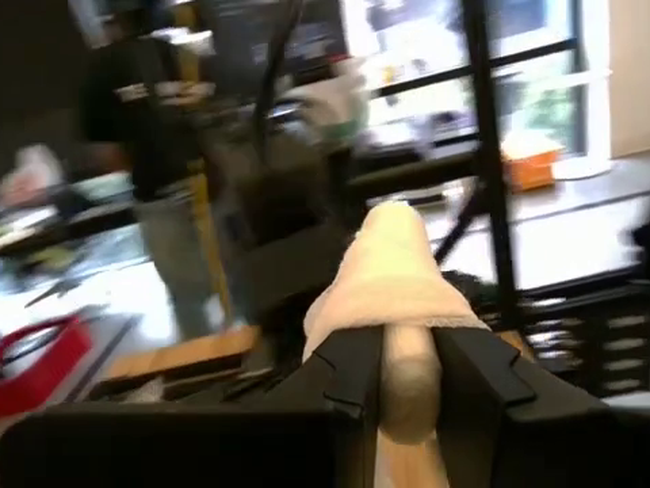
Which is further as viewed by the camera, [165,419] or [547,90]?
[547,90]

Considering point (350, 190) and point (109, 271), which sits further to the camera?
point (109, 271)

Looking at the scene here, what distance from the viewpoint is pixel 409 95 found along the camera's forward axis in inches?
125.15

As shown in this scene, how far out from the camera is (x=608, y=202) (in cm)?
247.9

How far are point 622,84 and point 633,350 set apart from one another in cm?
286.0

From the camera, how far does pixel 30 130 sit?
3.152m

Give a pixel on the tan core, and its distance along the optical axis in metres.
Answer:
(410, 395), 0.080 metres

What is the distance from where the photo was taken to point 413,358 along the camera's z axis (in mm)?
82

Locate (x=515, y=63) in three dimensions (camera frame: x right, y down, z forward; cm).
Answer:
(134.0, -127.4, 299.6)

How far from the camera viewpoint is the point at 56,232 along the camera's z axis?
2027 millimetres

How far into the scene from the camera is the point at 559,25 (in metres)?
2.890

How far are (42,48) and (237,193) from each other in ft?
11.516

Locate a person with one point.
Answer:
[153, 124]

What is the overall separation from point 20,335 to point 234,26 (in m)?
2.516

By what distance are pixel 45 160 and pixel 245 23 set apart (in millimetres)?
2754

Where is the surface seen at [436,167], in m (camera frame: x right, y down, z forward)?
(0.241, -0.165, 0.930)

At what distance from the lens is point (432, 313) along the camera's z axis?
9.0 cm

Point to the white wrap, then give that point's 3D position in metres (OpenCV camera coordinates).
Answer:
[389,273], at (0.015, 0.007, 0.101)

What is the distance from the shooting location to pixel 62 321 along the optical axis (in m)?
2.664

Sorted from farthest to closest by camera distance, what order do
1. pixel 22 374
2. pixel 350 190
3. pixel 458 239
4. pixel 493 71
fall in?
pixel 22 374 > pixel 350 190 > pixel 458 239 > pixel 493 71
